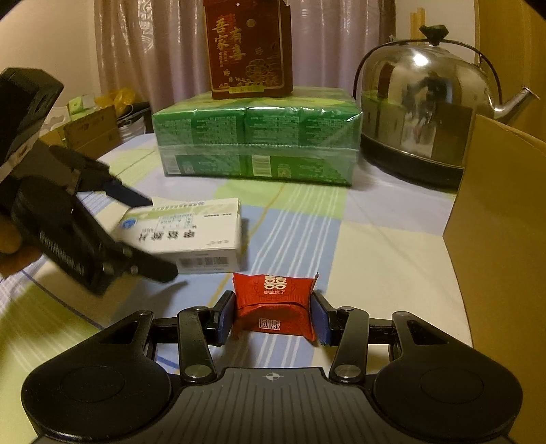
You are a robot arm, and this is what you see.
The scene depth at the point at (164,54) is 109 cm.
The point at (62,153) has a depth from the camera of 16 cm.
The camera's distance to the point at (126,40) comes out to 105 cm.
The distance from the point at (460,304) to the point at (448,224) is 8 cm.
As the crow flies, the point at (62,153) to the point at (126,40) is 162 cm.
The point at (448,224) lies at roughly 20 cm from the camera.
